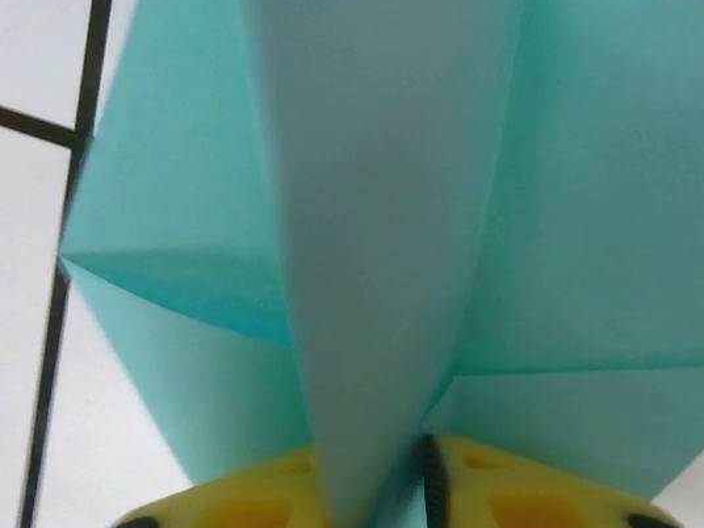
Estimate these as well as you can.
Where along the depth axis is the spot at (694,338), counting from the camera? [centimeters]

About 8 centimeters

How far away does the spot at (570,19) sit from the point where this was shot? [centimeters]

About 8 centimeters

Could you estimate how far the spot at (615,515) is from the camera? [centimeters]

About 6 centimeters

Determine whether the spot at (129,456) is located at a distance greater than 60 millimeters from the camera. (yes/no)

Yes

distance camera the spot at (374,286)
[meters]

About 0.07 meters

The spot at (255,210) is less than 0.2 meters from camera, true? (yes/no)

Yes

